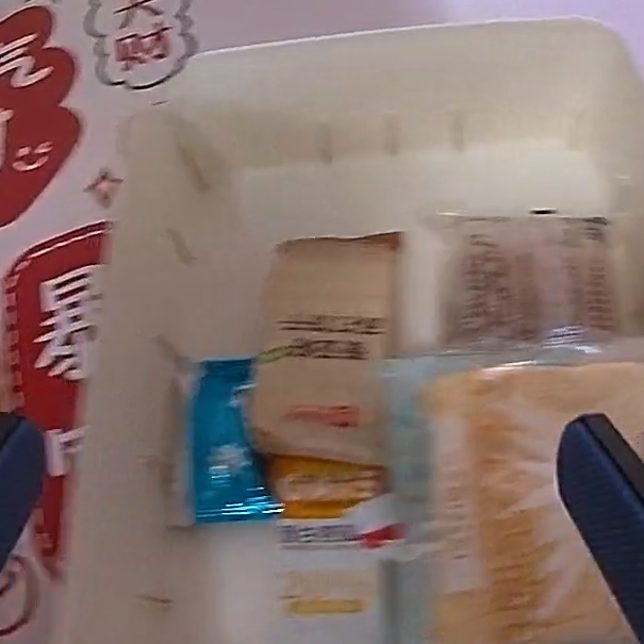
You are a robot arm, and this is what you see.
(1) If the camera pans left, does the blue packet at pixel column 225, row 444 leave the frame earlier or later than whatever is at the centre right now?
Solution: Later
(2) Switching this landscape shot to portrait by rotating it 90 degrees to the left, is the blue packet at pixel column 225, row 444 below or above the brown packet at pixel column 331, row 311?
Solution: Below
